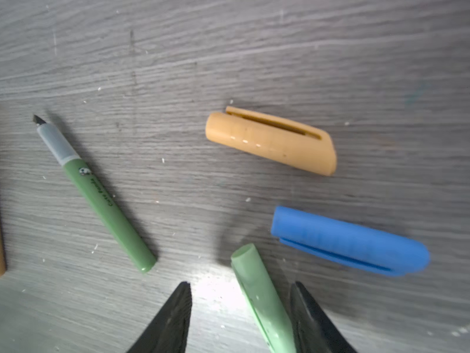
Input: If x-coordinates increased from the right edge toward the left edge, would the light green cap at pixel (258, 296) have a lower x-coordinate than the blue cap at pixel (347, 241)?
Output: no
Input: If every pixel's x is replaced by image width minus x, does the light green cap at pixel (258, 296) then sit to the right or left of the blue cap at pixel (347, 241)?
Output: right
